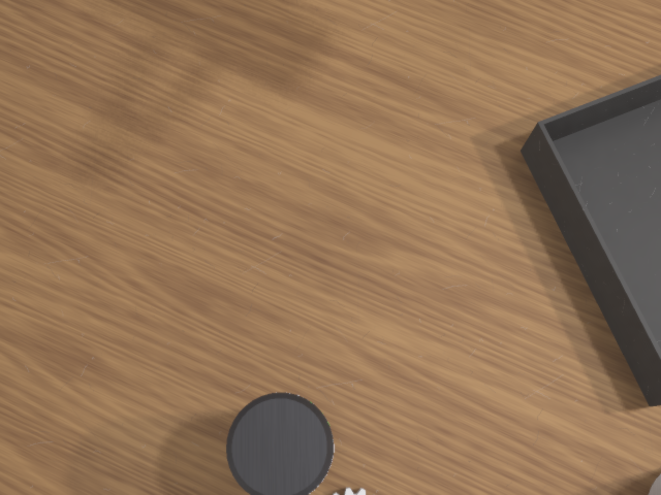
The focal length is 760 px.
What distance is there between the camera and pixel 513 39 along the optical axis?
2.189 ft

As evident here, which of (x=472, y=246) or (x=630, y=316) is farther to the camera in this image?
(x=472, y=246)

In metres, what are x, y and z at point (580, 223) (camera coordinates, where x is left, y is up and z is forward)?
(-0.191, 0.019, 0.577)

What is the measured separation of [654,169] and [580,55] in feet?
0.393

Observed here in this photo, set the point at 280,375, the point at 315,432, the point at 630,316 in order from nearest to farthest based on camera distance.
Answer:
the point at 315,432 < the point at 630,316 < the point at 280,375

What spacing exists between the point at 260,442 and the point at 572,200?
0.299m

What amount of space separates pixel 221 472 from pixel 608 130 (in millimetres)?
423

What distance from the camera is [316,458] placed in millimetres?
457

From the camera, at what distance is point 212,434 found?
0.580 metres

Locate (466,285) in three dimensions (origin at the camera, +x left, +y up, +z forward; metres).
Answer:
(-0.110, -0.030, 0.609)

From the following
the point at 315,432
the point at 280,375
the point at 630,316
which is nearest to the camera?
the point at 315,432

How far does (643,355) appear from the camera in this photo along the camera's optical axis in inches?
21.99

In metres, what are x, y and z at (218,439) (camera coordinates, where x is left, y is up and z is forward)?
(0.086, -0.148, 0.579)

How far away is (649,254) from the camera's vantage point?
2.008ft

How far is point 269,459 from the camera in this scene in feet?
1.500

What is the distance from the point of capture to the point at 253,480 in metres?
0.454

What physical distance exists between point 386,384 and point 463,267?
0.371 ft

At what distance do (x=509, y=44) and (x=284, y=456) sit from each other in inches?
16.29

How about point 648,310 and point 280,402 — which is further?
point 648,310

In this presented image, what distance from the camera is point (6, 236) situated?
622 mm

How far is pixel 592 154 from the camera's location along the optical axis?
25.00 inches

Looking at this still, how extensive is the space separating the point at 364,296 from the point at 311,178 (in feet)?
0.359

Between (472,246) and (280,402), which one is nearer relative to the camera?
(280,402)
